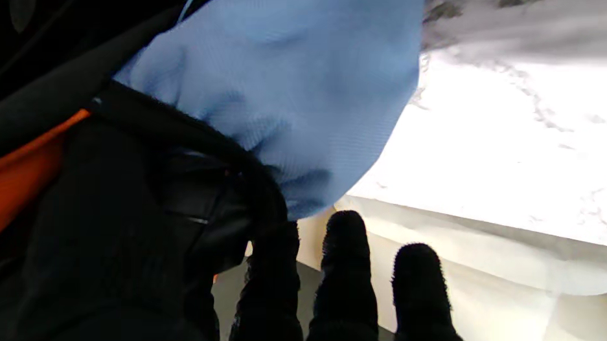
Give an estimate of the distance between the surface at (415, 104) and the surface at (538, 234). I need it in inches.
roughly 16.1 in
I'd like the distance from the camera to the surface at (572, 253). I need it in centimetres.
roughly 49.6 cm
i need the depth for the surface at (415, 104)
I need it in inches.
roughly 8.7 in
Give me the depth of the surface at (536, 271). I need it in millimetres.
roughly 512 mm
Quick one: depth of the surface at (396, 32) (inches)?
roughly 4.6 in
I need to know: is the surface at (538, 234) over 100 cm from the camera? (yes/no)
no
